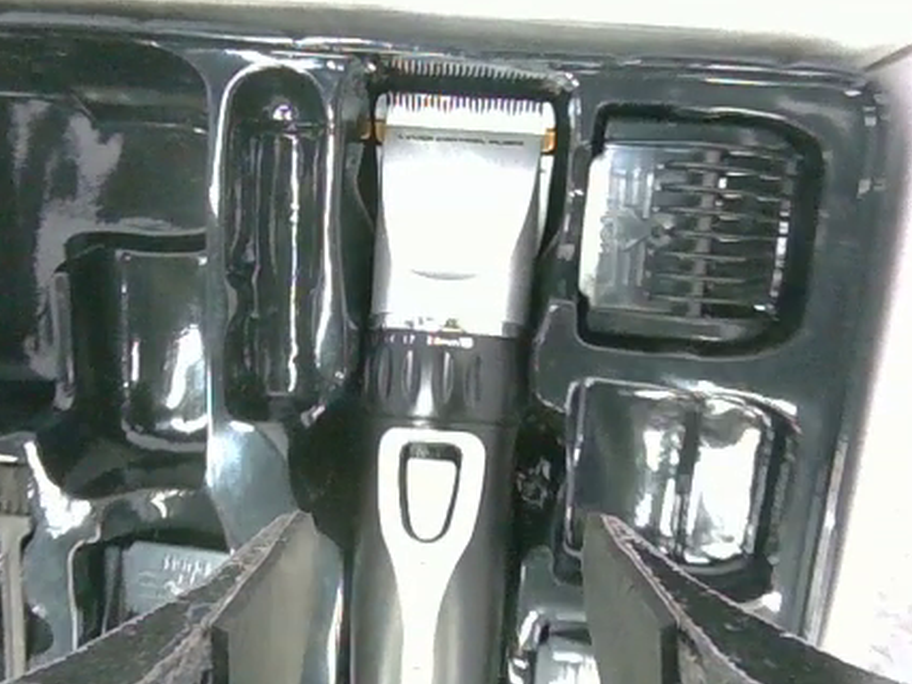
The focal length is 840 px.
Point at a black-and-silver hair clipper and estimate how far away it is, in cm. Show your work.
Position in the image: (460, 159)
Opposite edges: (370, 460), (511, 467)
Apparent size = sqrt((511 - 370)^2 + (467 - 460)^2) = 141 px
Real size ≈ 3.4 cm
Distance = focal length * real size / apparent size = 840 * 3.4 / 141 = 20.3 cm
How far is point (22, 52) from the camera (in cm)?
20.0
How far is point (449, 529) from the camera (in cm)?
20.0
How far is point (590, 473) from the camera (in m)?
0.203
